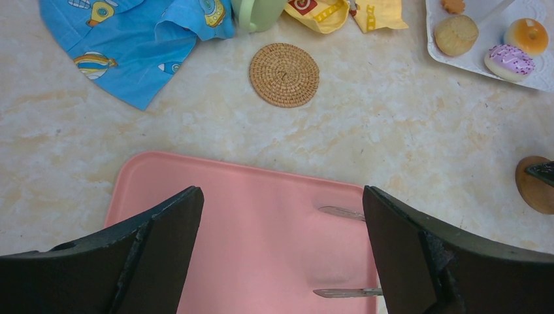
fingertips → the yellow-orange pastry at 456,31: 0.444 m
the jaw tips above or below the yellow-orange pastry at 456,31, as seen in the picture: below
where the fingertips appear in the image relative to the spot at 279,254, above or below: above
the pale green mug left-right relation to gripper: left
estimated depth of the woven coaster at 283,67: 0.391 m
